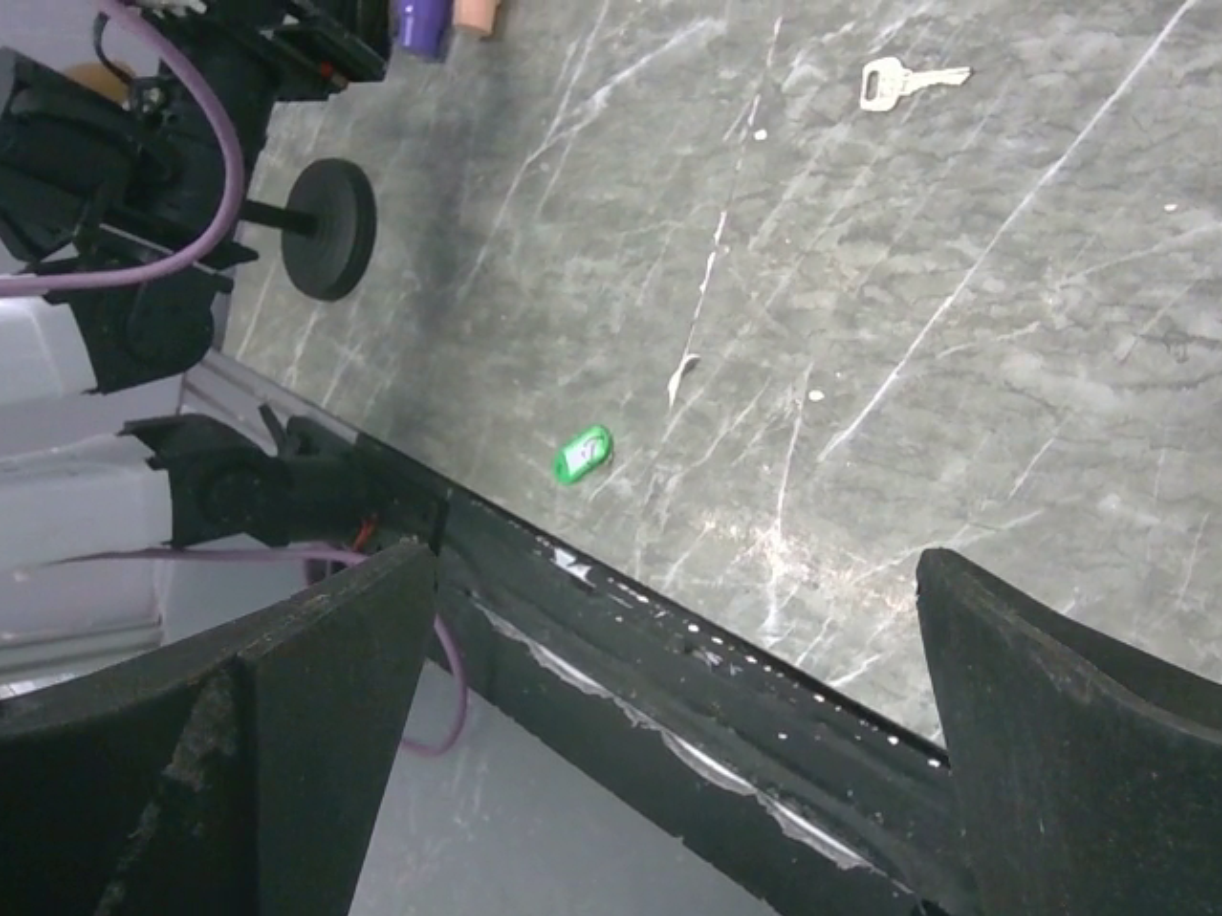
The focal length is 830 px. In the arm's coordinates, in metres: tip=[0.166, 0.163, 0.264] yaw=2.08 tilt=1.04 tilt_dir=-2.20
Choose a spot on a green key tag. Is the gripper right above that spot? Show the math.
Green key tag: at (584, 454)
Going straight down, the gripper lands at: (1035, 511)
Offset right in the image ≈ -0.256 m
Offset up in the image ≈ 0.030 m
Image right, in the arm's axes = (cos(yaw), sin(yaw)) = (cos(2.08), sin(2.08)) = (-0.487, 0.873)
Image up, in the arm's axes = (-sin(yaw), cos(yaw)) = (-0.873, -0.487)
Move = offset right × image right + offset up × image up = -0.256 × (-0.487, 0.873) + 0.030 × (-0.873, -0.487) = (0.098, -0.238) m
Target = tip + move = (0.166, 0.163) + (0.098, -0.238) = (0.264, -0.075) m
Distance to move = √(0.098² + (-0.238)²) = 0.257 m
Lined up (within 0.02 m)? 0.257 ≥ 0.02, so no
